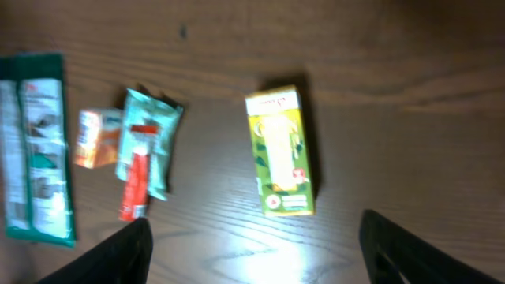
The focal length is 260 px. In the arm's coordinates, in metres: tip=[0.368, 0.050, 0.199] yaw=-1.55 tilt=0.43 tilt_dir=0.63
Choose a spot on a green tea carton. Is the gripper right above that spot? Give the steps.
Green tea carton: pixel (272, 106)
Where the gripper would land: (294, 162)
Error right in the image ≈ -0.023 m
Error up in the image ≈ 0.056 m
Image right, in the arm's axes = (cos(yaw), sin(yaw)) = (cos(-1.55), sin(-1.55)) = (0.021, -1.000)
Image up, in the arm's axes = (-sin(yaw), cos(yaw)) = (1.000, 0.021)
Move = error right * image right + error up * image up = -0.023 * (0.021, -1.000) + 0.056 * (1.000, 0.021) = (0.056, 0.024) m
Goal = tip + move = (0.368, 0.050) + (0.056, 0.024) = (0.424, 0.074) m
Length of the move = sqrt(0.056^2 + 0.024^2) = 0.061 m
Lined up (within 0.02 m)? 0.061 >= 0.02, so no
